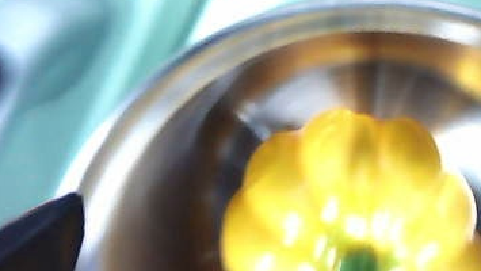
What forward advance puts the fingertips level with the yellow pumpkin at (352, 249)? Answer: Approximately 3 centimeters.
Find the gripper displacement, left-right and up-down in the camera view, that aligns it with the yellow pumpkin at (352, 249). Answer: About 1 centimeter to the right and 3 centimeters down.
